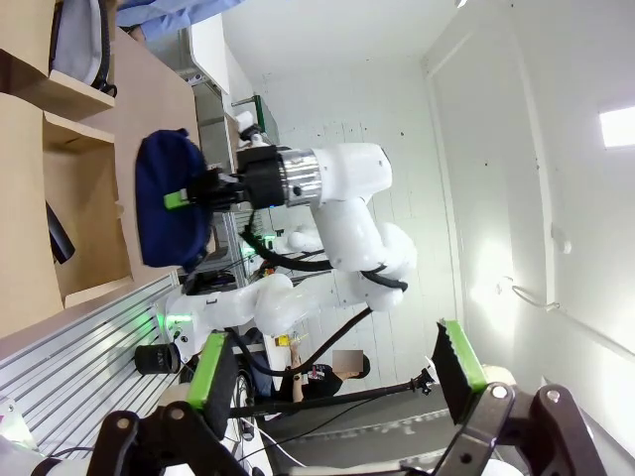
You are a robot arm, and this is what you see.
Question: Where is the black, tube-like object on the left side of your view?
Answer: It is in a cardboard box.

Question: Distance, pixel x=450, y=283 to the grey pouch at x=74, y=41 (meters)? Roughly is fine.
Answer: 3.9

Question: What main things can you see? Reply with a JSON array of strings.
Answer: ["white robot arm", "navy fabric item", "cardboard boxes", "black tube-like object", "grey item with a black edge", "light blue fabric", "black cables", "gripper jaws with green pads", "person in the background"]

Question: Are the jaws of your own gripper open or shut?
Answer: Wide open

Question: Who's farther from the camera here, the grey pouch at x=74, y=41 or pixel x=541, y=266?
Answer: pixel x=541, y=266

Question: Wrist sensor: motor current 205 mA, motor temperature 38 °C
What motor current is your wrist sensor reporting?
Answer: The wrist sensor reports a motor current of 205 mA.

